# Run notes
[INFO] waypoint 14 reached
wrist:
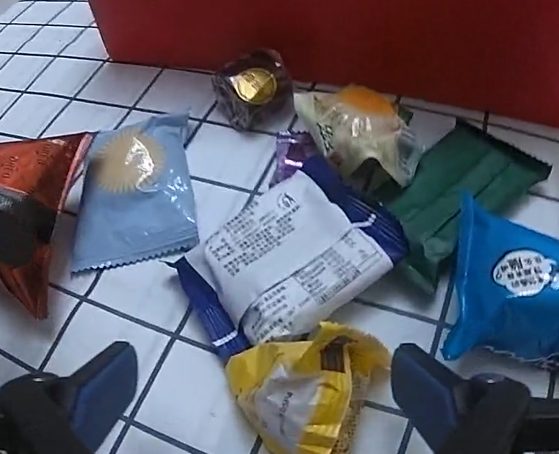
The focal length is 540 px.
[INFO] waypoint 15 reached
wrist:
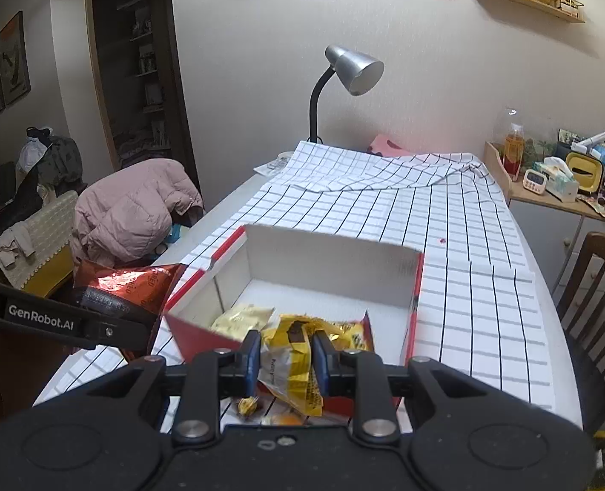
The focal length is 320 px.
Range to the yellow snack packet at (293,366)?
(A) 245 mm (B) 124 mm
B
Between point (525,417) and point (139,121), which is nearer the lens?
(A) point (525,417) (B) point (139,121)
A
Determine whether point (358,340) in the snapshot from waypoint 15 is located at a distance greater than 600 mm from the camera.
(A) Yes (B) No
B
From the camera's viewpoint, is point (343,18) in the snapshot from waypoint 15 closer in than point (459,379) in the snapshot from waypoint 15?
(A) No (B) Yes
A
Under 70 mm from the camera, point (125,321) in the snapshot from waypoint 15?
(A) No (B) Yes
A
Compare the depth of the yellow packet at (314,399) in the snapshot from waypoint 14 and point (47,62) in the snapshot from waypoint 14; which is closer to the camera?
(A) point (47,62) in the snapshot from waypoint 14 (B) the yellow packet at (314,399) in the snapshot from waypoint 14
B
